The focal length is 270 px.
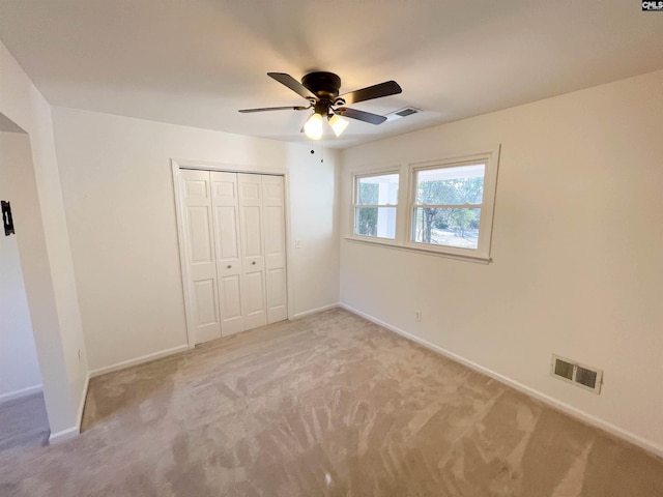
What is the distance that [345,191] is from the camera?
13.2 ft

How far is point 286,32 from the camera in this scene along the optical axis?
130cm

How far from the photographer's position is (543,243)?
218 centimetres

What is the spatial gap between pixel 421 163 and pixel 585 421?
2.60 m

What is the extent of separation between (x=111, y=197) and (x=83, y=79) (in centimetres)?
106

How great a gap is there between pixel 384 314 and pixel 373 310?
0.68ft

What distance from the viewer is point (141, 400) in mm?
2277

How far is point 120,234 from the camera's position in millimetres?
2588

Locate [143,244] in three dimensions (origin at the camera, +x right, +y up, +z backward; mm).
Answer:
(-1874, 36, -2713)

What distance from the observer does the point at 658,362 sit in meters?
1.77

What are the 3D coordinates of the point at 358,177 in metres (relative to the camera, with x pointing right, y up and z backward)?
(0.39, 1.01, -3.87)

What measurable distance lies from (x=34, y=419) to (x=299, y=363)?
6.78 feet

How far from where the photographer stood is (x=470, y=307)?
270 cm

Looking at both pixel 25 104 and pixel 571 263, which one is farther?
pixel 571 263

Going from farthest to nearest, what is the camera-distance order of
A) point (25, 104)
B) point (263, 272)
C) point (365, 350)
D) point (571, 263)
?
1. point (263, 272)
2. point (365, 350)
3. point (571, 263)
4. point (25, 104)

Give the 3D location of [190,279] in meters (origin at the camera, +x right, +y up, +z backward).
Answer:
(-1.58, -0.34, -3.04)

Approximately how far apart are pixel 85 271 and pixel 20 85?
1.53 meters

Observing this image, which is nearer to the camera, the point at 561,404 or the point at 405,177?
the point at 561,404

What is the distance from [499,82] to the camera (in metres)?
1.81

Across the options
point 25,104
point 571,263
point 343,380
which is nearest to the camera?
point 25,104

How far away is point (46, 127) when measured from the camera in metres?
2.04

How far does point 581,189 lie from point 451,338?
5.72 ft
